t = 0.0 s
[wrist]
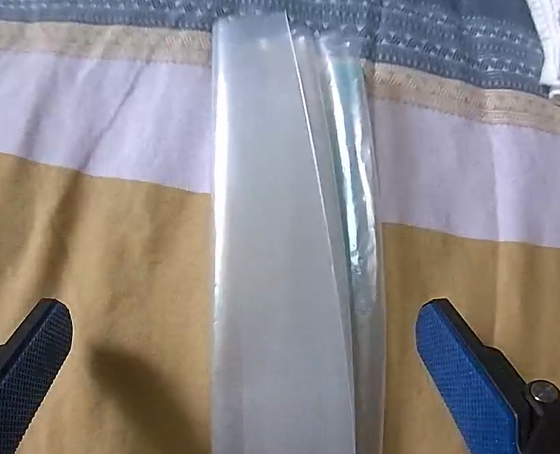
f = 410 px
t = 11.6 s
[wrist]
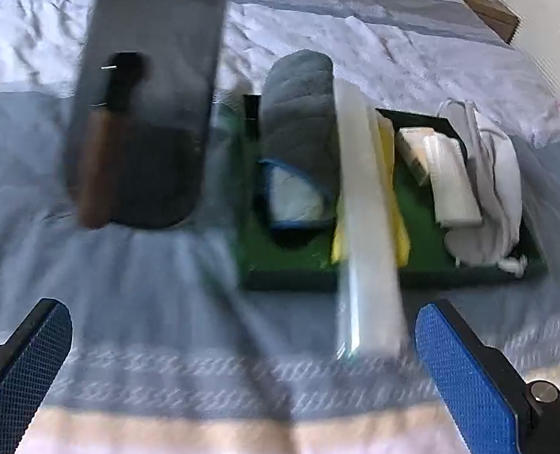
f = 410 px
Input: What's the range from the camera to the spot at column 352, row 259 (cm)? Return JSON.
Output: {"value_cm": 30.1}
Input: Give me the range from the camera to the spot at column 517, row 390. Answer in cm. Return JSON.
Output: {"value_cm": 7.2}
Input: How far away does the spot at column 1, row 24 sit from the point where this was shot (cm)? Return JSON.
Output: {"value_cm": 50.4}
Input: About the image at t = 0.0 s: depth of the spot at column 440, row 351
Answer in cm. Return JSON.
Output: {"value_cm": 9.9}
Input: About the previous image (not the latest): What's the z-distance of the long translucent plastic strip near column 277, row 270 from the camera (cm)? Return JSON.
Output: {"value_cm": 12.5}
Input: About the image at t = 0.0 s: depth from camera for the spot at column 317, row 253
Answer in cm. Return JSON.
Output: {"value_cm": 12.6}
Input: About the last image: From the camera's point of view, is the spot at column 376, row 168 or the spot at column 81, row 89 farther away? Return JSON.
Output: {"value": "spot at column 376, row 168"}
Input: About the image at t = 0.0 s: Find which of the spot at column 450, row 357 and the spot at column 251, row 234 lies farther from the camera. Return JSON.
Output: {"value": "spot at column 251, row 234"}
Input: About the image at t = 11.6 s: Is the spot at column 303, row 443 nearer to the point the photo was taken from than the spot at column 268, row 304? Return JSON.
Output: {"value": true}
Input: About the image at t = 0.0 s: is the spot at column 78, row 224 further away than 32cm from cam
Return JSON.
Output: {"value": false}
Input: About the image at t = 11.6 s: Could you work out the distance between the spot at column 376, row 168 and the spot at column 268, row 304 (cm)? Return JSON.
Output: {"value_cm": 14.8}
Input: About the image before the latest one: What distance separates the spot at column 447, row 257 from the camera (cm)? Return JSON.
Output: {"value_cm": 13.8}
